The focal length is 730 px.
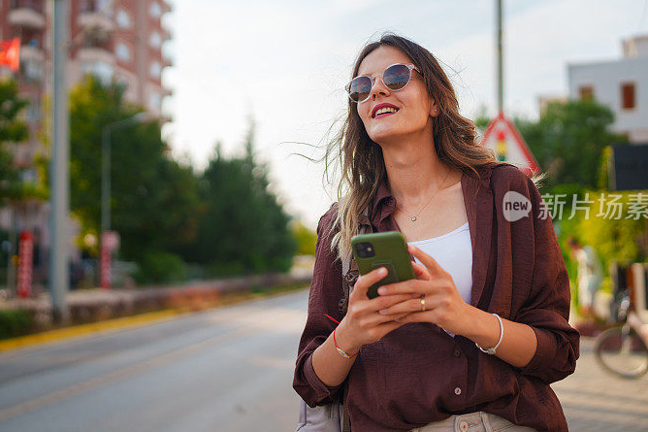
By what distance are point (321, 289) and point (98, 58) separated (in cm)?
5233

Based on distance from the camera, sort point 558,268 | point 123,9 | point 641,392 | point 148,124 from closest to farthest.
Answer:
point 558,268 < point 641,392 < point 148,124 < point 123,9

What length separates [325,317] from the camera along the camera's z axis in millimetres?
2153

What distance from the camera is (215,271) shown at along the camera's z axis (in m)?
43.0

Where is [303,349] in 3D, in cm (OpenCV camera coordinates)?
(-6, 40, 219)

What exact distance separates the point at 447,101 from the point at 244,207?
138 feet

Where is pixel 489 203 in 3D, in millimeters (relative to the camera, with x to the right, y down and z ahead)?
(466, -36, 2057)

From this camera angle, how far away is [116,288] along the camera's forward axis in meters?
32.7

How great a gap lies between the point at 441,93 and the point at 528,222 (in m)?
0.54

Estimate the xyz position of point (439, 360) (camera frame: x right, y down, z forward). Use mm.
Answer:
(307, 383, 1938)

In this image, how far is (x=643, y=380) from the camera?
936 cm

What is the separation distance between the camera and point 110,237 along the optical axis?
106 ft

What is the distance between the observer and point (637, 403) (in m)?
7.95

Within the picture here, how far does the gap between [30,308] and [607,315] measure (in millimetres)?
12597

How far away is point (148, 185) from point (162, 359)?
24.9 meters

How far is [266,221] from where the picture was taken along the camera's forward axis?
149 feet

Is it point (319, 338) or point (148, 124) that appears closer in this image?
point (319, 338)

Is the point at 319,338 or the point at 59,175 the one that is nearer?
the point at 319,338

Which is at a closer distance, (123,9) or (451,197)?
(451,197)

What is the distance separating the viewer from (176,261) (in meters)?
35.8

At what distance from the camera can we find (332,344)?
1.98 meters

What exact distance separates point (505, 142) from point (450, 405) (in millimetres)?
6500

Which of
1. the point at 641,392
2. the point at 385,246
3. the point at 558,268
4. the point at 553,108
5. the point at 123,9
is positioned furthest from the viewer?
the point at 123,9
